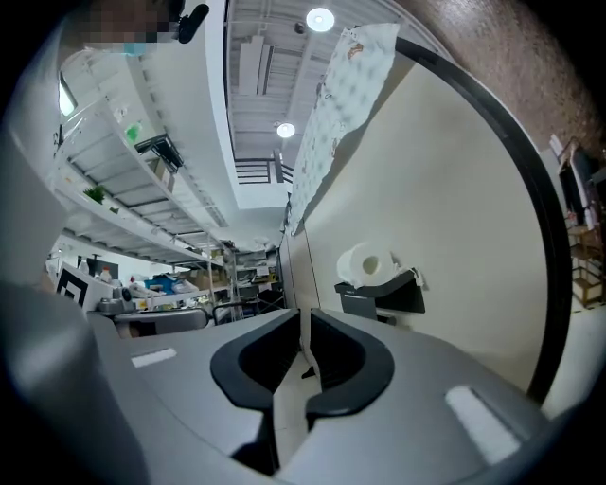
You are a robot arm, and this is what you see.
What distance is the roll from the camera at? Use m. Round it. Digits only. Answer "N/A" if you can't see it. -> 0.27
